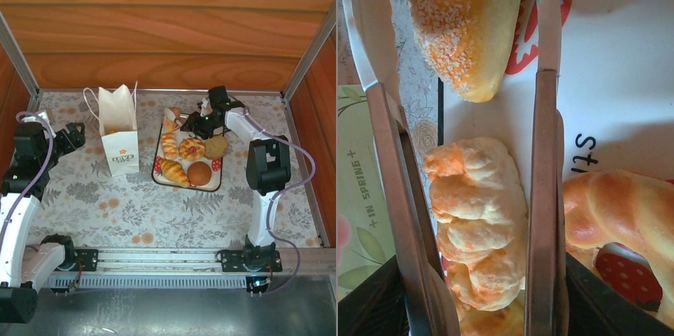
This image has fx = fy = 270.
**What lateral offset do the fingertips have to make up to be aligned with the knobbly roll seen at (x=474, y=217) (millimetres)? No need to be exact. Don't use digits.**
left three millimetres

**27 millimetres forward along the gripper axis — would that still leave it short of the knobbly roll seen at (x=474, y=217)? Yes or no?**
yes

